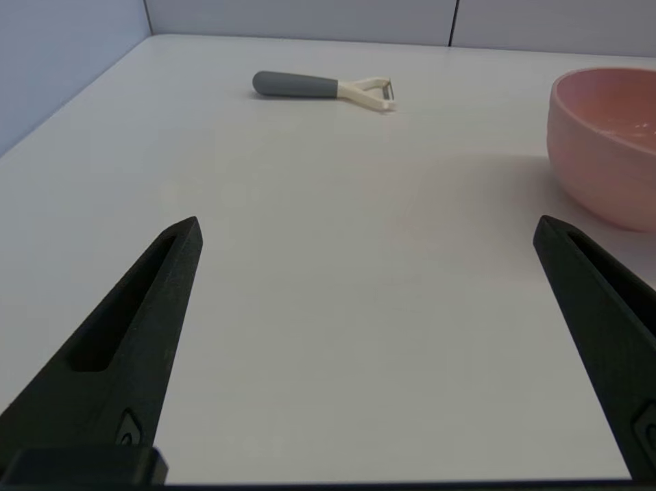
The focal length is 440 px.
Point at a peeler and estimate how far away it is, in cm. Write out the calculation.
Position in the image: (277, 84)
Edges: (254, 87), (393, 94)
Apparent size = √((393 − 254)² + (94 − 87)²) = 139 px
Actual size ≈ 14.4 cm
Distance = focal length × actual size ÷ apparent size = 440 × 14.4 ÷ 139 = 45.6 cm
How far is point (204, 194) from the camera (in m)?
0.326
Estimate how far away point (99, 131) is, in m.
0.391
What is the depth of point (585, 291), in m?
0.097
